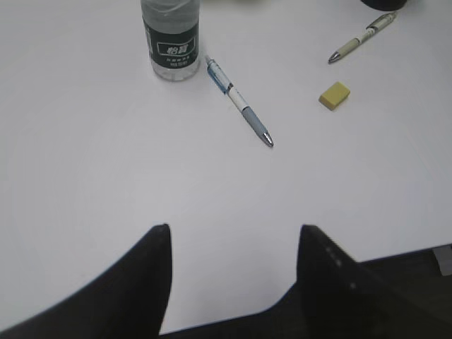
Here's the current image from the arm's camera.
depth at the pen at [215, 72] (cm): 42.5
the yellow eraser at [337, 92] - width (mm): 22
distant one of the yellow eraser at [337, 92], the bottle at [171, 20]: yellow eraser
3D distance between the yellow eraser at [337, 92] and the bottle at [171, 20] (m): 0.211
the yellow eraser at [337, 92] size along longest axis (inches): 1.4
